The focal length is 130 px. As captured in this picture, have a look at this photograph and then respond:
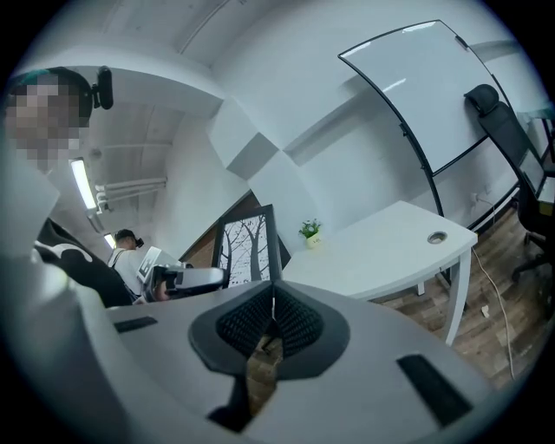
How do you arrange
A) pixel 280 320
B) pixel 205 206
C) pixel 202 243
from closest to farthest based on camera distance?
pixel 280 320 < pixel 205 206 < pixel 202 243

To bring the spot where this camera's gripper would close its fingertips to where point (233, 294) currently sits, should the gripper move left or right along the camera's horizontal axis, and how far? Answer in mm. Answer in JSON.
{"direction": "left", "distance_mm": 22}

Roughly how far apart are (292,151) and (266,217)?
100.3cm

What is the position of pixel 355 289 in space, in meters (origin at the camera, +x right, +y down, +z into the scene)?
(0.235, 0.208, 0.325)

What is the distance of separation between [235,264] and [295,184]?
82.3cm

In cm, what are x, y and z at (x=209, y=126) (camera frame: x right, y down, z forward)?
(-60.8, -84.1, 96.8)

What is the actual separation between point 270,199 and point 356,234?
0.685 m

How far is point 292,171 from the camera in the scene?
2.959 ft

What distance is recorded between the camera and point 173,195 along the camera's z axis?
6.728 ft

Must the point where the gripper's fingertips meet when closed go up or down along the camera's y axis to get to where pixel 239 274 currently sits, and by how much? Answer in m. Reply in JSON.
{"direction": "down", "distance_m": 0.028}

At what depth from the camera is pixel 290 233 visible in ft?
3.444

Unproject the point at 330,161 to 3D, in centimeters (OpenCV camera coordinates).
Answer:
(41.8, -43.9, 92.0)

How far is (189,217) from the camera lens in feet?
6.240

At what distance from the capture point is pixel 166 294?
160mm

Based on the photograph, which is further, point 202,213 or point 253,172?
point 202,213

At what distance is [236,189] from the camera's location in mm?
1291

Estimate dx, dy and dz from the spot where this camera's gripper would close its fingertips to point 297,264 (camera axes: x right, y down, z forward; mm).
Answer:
(129, 217, 643)

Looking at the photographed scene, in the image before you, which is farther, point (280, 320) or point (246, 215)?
point (246, 215)

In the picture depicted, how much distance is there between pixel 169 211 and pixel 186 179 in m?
1.159

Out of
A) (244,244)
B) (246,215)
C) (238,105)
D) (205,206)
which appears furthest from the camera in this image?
(205,206)

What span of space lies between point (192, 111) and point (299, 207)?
1180 millimetres

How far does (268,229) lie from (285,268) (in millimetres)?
649

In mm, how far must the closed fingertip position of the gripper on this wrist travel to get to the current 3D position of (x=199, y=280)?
116

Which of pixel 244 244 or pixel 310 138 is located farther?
pixel 310 138

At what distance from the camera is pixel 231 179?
4.203ft

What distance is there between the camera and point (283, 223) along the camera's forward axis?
105.6cm

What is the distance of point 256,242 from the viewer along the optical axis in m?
0.199
